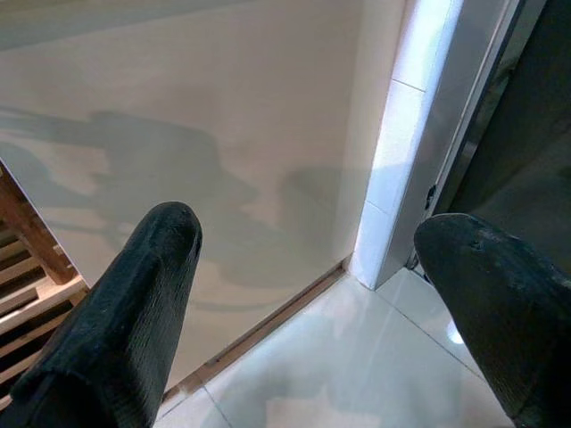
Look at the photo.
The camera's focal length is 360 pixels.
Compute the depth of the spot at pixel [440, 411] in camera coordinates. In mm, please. Roughly 765 millimetres.
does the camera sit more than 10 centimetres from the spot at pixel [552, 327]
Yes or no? No
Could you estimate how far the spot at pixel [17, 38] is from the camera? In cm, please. Estimated at 26.0 centimetres.
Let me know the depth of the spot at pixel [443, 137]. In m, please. 0.657 metres, roughly.
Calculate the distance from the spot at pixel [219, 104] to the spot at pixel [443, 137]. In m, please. Roughly 0.440 metres in a straight line.
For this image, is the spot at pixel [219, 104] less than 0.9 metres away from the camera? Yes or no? Yes
